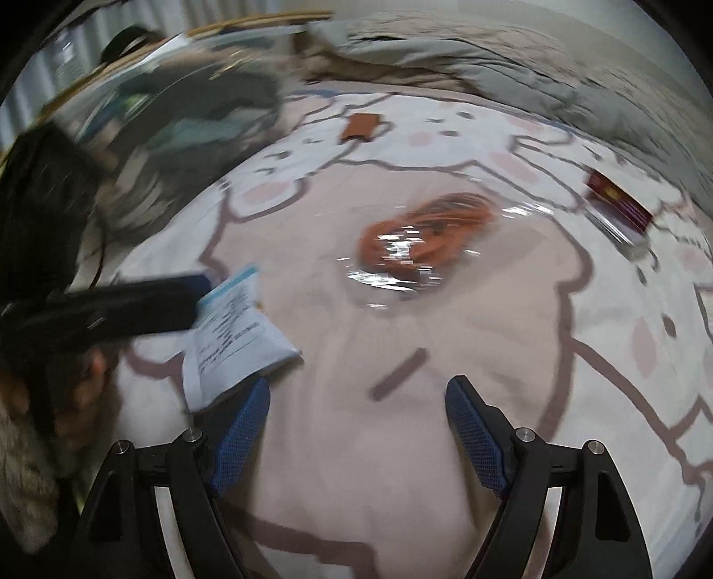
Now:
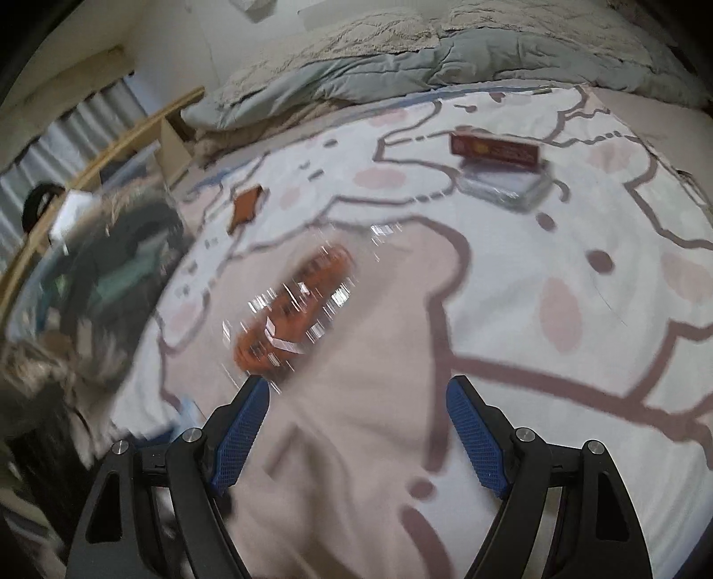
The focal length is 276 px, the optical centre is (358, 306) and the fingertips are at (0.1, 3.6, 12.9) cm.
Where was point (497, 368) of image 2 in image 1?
[605, 365]
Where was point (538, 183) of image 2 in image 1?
[641, 244]
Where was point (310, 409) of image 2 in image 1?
[436, 337]
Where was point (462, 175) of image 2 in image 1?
[588, 204]
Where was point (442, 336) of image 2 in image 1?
[566, 321]
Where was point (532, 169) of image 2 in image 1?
[641, 232]
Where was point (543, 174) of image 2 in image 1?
[646, 240]
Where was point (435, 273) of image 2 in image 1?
[562, 268]
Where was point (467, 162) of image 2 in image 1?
[593, 197]
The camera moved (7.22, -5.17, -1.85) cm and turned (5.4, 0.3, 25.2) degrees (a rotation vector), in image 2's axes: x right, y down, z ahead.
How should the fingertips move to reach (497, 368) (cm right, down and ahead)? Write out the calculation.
Match in image 1: (605, 365)
Lens distortion: too large to triangulate
Depth by eye ≈ 12.8 cm
Right of the camera ≈ 7.3 cm
Down from the camera ≈ 3.2 cm
From the fingertips = (right, down, depth) - fingertips = (7.3, 3.2, 12.8) - (0.1, 3.6, 12.9) = (7.2, -0.4, -0.1) cm
Would the fingertips close on that exact spot? no
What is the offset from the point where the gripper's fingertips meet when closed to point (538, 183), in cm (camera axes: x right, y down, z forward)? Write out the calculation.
Match in image 1: (641, 244)
Lens distortion: too large to triangulate
Depth by eye ≈ 17.7 cm
Right of the camera ≈ 15.0 cm
Down from the camera ≈ -10.3 cm
From the fingertips = (right, down, depth) - fingertips = (15.0, -10.3, 17.7) - (0.1, 3.6, 12.9) = (14.9, -13.9, 4.8) cm
Would the fingertips close on that exact spot? no
